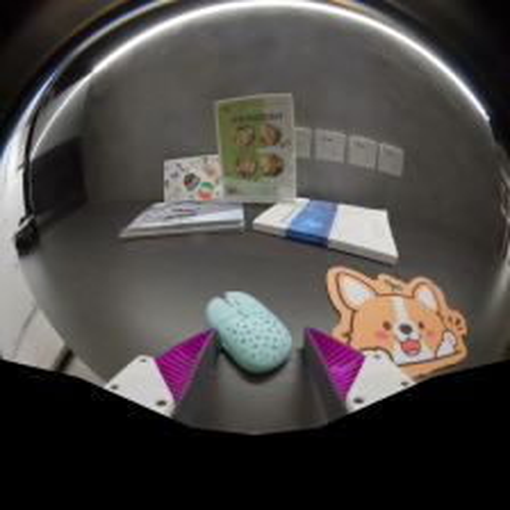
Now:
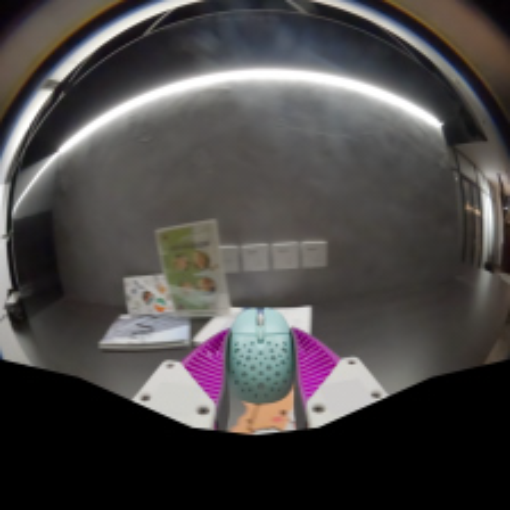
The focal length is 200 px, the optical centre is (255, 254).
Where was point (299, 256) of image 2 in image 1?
[376, 156]
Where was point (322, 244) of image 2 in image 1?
[399, 153]
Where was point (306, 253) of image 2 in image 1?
[383, 157]
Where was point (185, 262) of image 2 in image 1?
[249, 136]
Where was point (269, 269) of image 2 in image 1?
[344, 163]
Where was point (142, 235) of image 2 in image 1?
[193, 115]
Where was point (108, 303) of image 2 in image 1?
[140, 198]
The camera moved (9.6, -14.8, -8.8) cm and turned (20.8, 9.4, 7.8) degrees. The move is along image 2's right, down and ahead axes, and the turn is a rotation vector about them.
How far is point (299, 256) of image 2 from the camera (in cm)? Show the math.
Match in image 1: (376, 156)
Lens distortion: too large to triangulate
Depth ~ 68.9 cm
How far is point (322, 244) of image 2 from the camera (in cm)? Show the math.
Match in image 1: (399, 153)
Lens distortion: too large to triangulate
Depth ~ 68.0 cm
